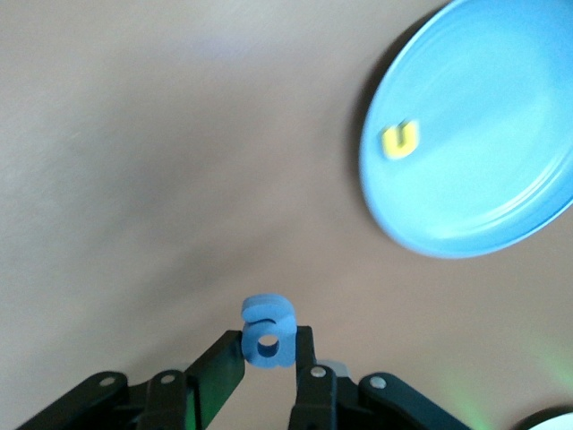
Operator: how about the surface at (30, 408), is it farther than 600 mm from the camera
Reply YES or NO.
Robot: NO
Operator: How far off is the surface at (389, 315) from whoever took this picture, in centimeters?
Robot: approx. 34.4 cm
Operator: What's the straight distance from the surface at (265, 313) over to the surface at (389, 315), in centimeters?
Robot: approx. 23.6 cm
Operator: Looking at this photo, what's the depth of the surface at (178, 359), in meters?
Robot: approx. 0.329 m
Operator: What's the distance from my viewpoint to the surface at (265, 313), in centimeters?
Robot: approx. 14.4 cm
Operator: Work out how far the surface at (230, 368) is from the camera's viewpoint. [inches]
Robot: approx. 5.5 in
